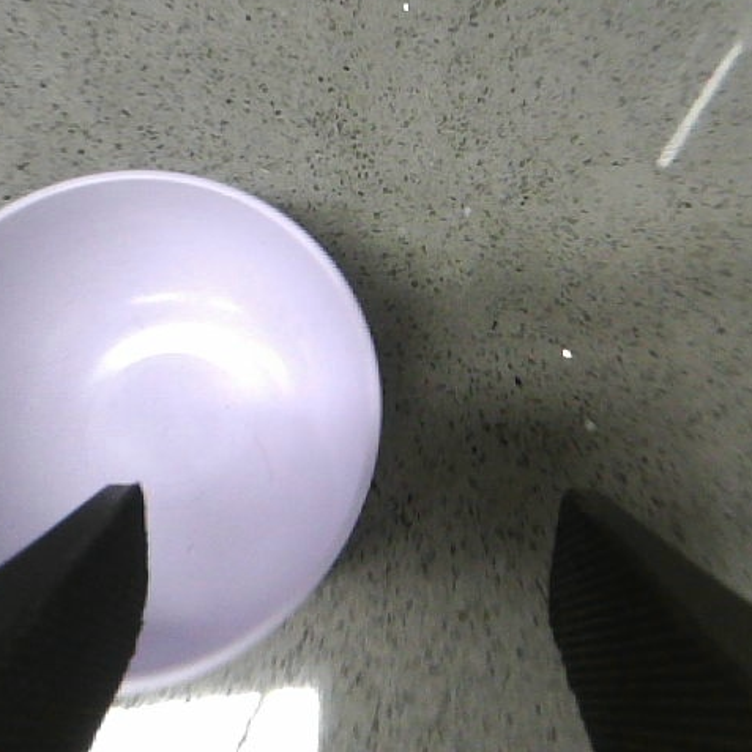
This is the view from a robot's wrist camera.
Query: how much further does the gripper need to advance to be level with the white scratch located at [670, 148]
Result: 19.2 cm
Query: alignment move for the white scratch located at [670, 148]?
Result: Right by 11.7 cm and up by 3.6 cm
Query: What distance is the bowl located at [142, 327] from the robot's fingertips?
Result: 15.7 cm
